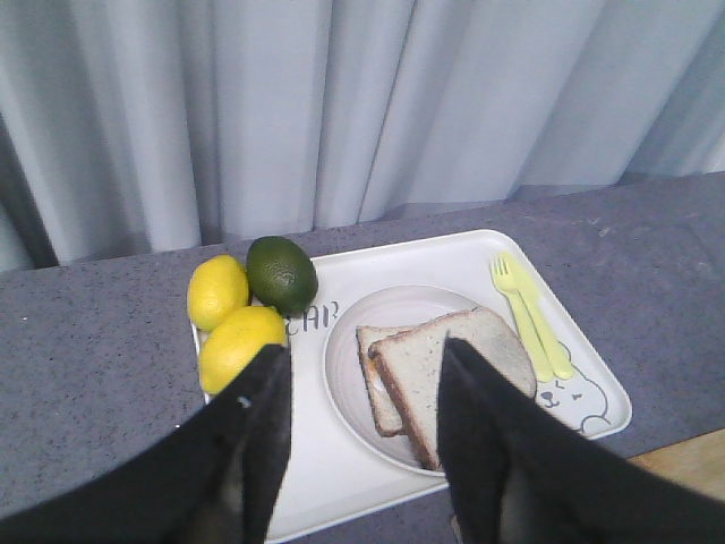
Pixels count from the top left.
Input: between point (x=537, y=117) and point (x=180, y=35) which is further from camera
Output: point (x=537, y=117)
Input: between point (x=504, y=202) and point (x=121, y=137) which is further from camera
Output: point (x=504, y=202)
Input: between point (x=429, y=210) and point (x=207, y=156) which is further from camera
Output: point (x=429, y=210)
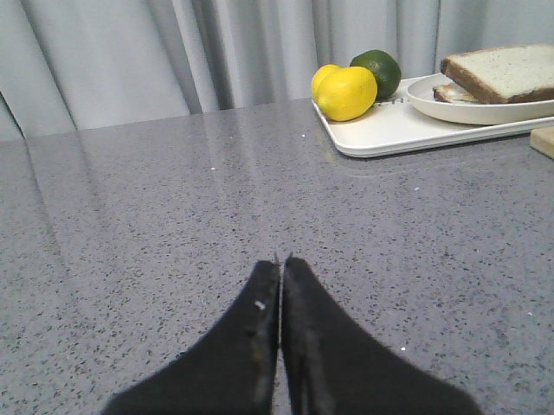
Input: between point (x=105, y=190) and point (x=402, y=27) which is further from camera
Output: point (x=402, y=27)
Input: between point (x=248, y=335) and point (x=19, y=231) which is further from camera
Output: point (x=19, y=231)
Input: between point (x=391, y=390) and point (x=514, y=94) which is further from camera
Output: point (x=514, y=94)
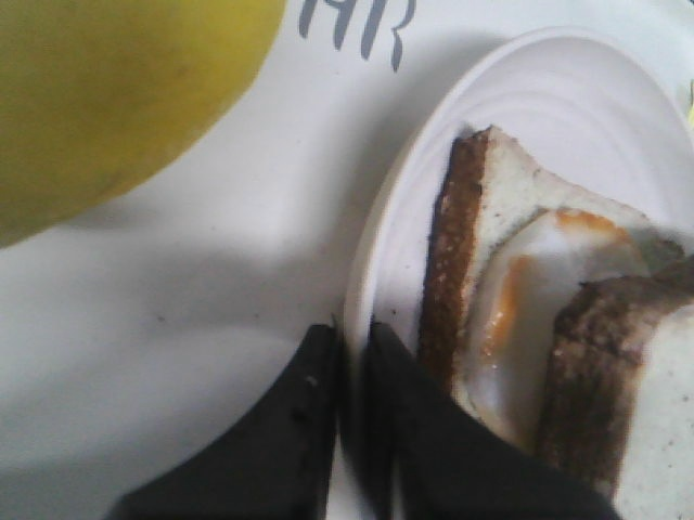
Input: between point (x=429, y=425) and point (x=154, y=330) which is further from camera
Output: point (x=154, y=330)
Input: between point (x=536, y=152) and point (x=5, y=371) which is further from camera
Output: point (x=536, y=152)
